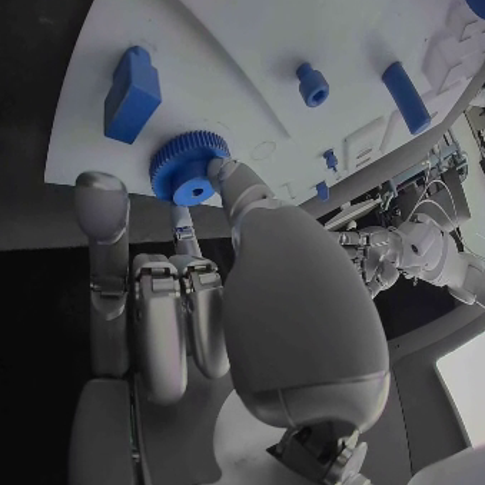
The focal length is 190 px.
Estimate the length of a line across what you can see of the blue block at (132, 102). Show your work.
Physical span ≈ 2.9 cm
Endpoints: (121, 140), (148, 51)
Apparent span = √((148 - 121)² + (140 - 51)²) = 93 px
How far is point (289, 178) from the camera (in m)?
0.232
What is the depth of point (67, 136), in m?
0.071
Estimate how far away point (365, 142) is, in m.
0.187
